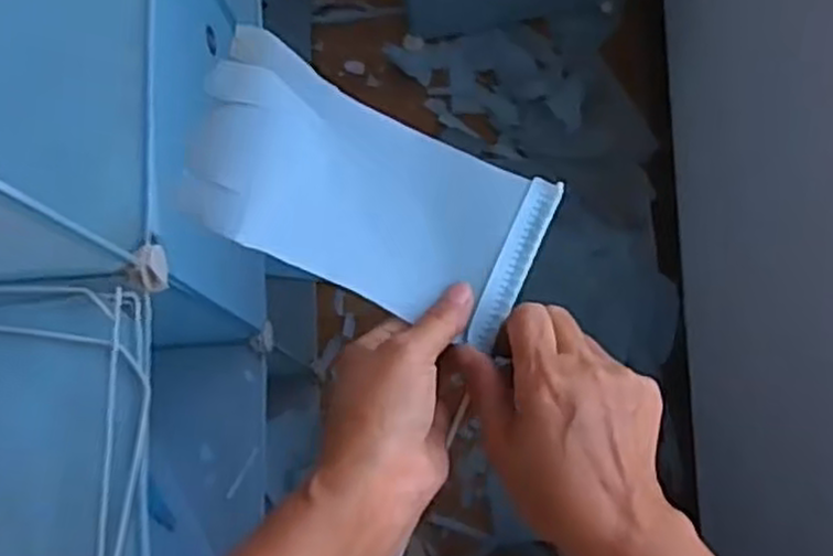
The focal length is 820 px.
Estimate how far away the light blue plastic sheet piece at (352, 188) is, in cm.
40.8
